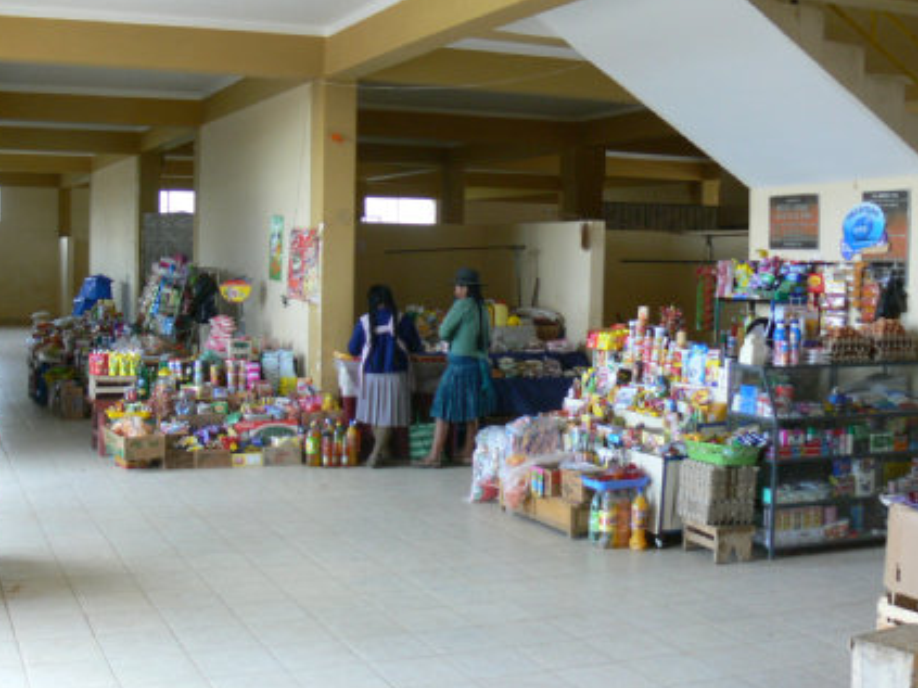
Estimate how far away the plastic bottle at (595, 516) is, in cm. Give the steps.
Opposite edges: (595, 491), (594, 542)
True span ≈ 32.6 cm
Span in pixels = √((595 - 594)² + (542 - 491)²) = 51 px
Focal length ≈ 1140 px
Depth = focal length · true span / span in pixels = 1140 · 32.6 / 51 = 728.7 cm
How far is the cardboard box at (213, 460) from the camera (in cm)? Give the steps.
Opposite edges: (193, 459), (232, 458)
True span ≈ 33.4 cm
Span in pixels = √((232 - 193)² + (459 - 458)²) = 39 px
Depth = focal length · true span / span in pixels = 1140 · 33.4 / 39 = 976.3 cm
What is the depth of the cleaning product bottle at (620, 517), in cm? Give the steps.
Opposite edges: (622, 492), (620, 548)
True span ≈ 36.1 cm
Span in pixels = √((622 - 620)² + (548 - 492)²) = 56 px
Depth = focal length · true span / span in pixels = 1140 · 36.1 / 56 = 734.9 cm
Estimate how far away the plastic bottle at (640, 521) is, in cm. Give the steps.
Opposite edges: (639, 492), (638, 550)
True span ≈ 37.2 cm
Span in pixels = √((639 - 638)² + (550 - 492)²) = 58 px
Depth = focal length · true span / span in pixels = 1140 · 37.2 / 58 = 731.2 cm
